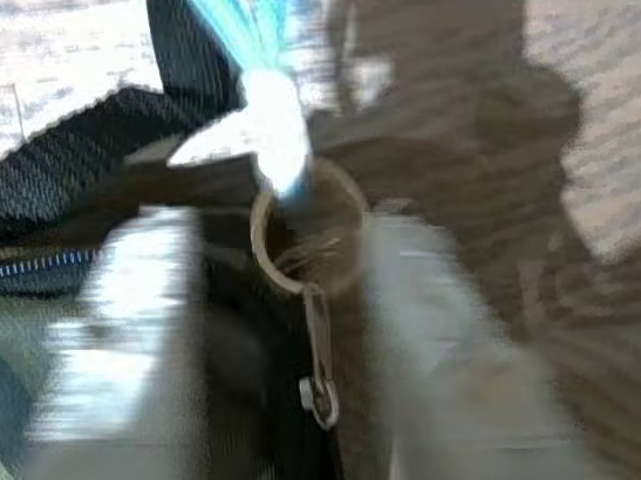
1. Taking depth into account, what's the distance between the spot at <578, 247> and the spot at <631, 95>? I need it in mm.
64 millimeters
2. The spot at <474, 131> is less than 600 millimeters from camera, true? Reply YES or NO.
YES
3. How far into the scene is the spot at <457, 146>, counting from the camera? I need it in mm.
322 millimeters
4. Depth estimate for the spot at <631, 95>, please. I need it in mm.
320 millimeters
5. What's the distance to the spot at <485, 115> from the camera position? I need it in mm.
320 millimeters
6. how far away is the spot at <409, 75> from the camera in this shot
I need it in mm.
315 millimeters
